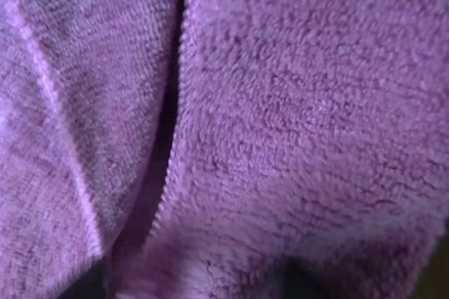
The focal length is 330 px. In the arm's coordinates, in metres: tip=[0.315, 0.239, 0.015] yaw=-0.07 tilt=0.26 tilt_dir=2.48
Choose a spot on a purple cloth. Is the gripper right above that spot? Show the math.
Purple cloth: pixel (327, 82)
Where the gripper would land: (194, 254)
Offset right in the picture ≈ 0.033 m
Offset up in the picture ≈ 0.054 m
Picture right, in the arm's axes = (cos(yaw), sin(yaw)) = (cos(-0.07), sin(-0.07)) = (0.998, -0.070)
Picture up, in the arm's axes = (-sin(yaw), cos(yaw)) = (0.070, 0.998)
Move = offset right * picture right + offset up * picture up = 0.033 * (0.998, -0.070) + 0.054 * (0.070, 0.998) = (0.037, 0.052) m
Goal = tip + move = (0.315, 0.239) + (0.037, 0.052) = (0.352, 0.291) m
Distance to move = sqrt(0.037^2 + 0.052^2) = 0.064 m
Lined up (within 0.02 m)? 0.064 >= 0.02, so no
